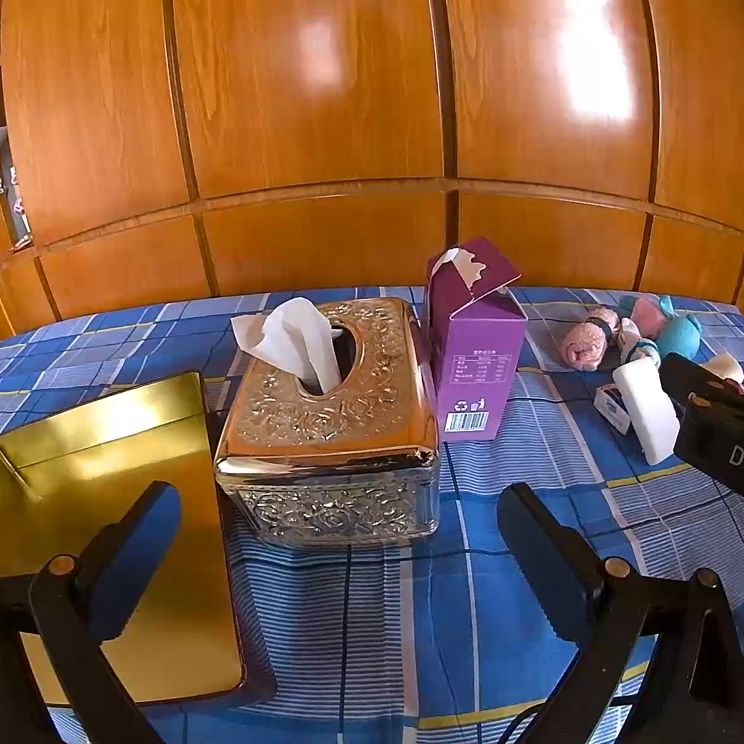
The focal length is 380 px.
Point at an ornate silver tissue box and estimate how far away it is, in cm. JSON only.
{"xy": [342, 466], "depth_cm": 17.3}
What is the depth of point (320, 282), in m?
0.58
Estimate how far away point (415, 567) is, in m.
0.21
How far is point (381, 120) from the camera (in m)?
0.43
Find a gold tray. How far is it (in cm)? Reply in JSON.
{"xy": [47, 482], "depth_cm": 28.9}
